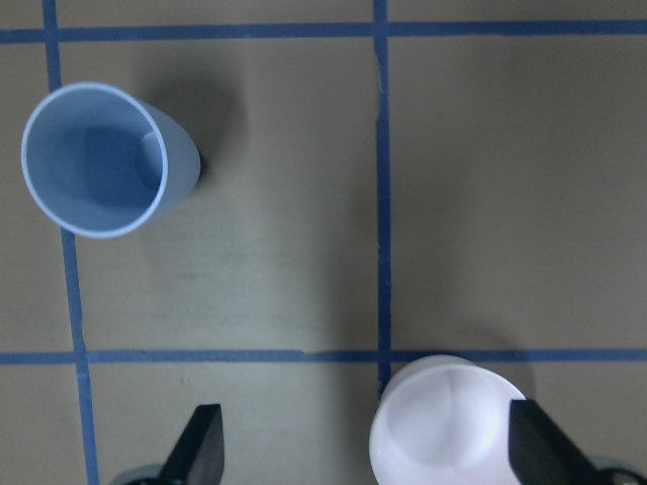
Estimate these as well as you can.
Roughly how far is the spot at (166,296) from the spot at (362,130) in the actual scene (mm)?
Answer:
196 millimeters
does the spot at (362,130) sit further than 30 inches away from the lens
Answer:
nope
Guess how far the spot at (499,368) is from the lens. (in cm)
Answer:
36.7 centimeters
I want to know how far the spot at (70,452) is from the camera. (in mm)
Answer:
384 millimeters
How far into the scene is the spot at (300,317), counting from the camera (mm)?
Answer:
364 millimeters
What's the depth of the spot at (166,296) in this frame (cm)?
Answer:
36.4 centimeters
